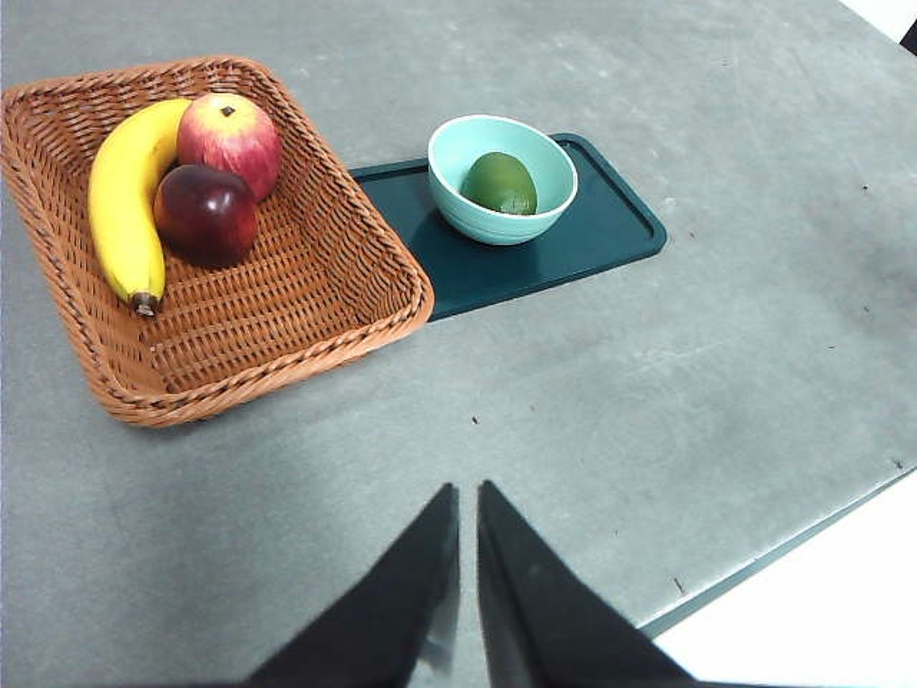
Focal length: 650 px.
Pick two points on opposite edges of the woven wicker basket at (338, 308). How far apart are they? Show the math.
True size ≈ 19.3 cm
Opposite edges: (45, 278), (339, 162)
Size in pixels = √((339 - 45)² + (278 - 162)²) = 316 px
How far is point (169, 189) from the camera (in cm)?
40.6
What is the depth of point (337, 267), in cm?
45.5
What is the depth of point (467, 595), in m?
0.361
